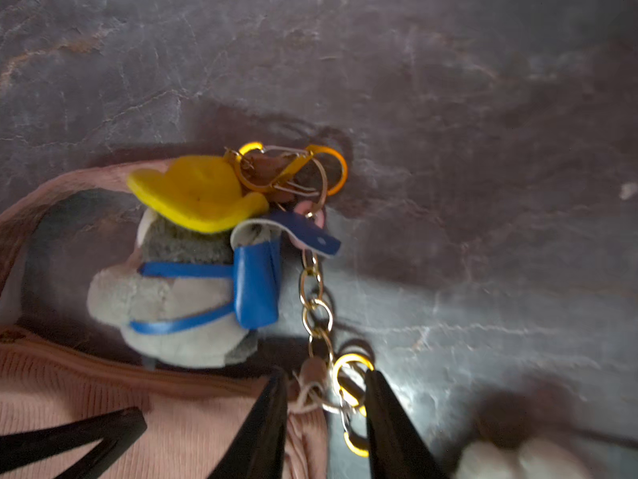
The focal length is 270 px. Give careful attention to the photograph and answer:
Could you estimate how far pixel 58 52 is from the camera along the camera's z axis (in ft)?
0.537

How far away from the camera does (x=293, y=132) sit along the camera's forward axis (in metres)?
0.141

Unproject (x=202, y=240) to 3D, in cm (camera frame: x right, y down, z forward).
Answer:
(-4.6, 0.0, 10.7)

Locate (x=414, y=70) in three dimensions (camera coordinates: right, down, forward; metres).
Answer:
(0.046, -0.075, 0.126)

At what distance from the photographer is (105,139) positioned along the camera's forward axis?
16.3 cm

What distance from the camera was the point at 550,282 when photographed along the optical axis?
0.409 feet

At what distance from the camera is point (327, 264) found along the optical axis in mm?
145

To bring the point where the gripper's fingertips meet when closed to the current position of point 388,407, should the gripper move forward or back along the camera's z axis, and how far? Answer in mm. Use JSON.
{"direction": "back", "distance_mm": 20}

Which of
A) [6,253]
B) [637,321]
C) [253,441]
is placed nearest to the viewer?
[253,441]

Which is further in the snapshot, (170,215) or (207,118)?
(207,118)

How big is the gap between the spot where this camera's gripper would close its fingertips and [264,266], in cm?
4.9

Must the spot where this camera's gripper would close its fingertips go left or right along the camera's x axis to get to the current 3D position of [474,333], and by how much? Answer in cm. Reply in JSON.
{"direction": "right", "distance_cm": 7.6}

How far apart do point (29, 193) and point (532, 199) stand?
0.280 metres

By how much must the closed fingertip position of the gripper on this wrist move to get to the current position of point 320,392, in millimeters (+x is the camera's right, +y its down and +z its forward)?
(-1, 18, 32)

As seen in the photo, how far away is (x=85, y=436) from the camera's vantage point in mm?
132

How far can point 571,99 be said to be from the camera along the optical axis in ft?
0.379

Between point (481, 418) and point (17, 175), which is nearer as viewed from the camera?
point (481, 418)

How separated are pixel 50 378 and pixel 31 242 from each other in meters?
0.084

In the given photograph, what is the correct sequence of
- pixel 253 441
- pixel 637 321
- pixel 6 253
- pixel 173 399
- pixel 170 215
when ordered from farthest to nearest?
pixel 6 253 > pixel 173 399 > pixel 637 321 > pixel 170 215 > pixel 253 441

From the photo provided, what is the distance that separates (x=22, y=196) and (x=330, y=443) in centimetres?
24.5

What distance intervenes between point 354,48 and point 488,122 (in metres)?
0.072

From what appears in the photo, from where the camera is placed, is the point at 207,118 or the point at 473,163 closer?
the point at 473,163

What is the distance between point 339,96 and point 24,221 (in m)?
0.209

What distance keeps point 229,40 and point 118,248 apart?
0.133 metres

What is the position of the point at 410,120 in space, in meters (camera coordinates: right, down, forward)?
(0.045, -0.054, 0.129)

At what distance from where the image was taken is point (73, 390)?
0.536ft

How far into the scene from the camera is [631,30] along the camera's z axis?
109mm
